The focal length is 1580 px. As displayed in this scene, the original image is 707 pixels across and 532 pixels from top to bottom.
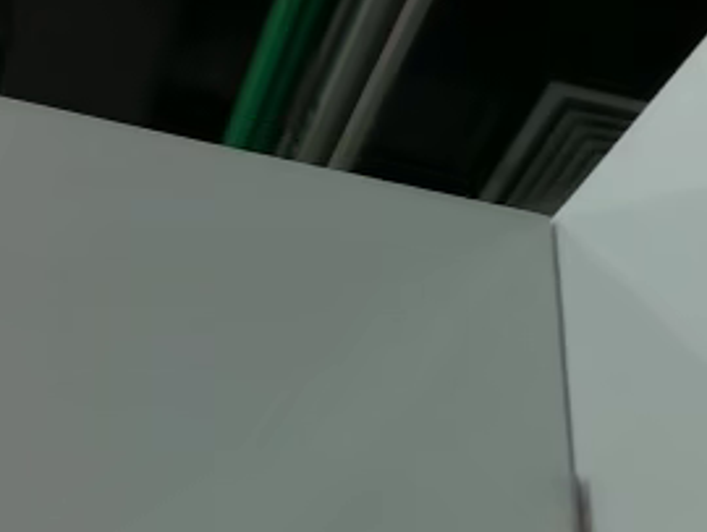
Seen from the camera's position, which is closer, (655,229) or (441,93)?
(655,229)

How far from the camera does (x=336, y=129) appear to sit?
2143 mm

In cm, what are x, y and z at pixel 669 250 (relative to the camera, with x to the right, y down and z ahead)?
(17.1, -0.9, 85.8)

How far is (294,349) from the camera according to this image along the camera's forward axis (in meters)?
0.893

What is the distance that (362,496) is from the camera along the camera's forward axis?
33.80 inches

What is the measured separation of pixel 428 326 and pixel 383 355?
39mm

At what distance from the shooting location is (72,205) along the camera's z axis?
2.916 feet

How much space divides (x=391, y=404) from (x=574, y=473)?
119 mm

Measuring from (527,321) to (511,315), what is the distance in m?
0.011

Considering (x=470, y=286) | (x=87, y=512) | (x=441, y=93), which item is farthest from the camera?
(x=441, y=93)

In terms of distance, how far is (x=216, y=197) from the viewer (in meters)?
0.930

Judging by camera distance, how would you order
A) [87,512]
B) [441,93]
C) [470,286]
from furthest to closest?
[441,93] > [470,286] > [87,512]

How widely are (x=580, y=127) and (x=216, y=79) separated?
2.036 ft

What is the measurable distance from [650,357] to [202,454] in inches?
9.71

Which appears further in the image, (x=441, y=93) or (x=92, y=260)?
(x=441, y=93)

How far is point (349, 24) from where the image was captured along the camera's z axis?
2.140 meters

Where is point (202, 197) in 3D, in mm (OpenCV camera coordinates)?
(-87, -39, 926)

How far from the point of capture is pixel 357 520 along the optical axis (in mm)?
849

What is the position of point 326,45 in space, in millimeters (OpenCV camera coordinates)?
(-37, -302, 2232)

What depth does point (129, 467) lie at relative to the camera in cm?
81.5

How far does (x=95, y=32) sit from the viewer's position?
8.600ft

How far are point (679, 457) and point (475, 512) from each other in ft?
0.437

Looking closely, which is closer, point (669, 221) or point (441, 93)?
point (669, 221)
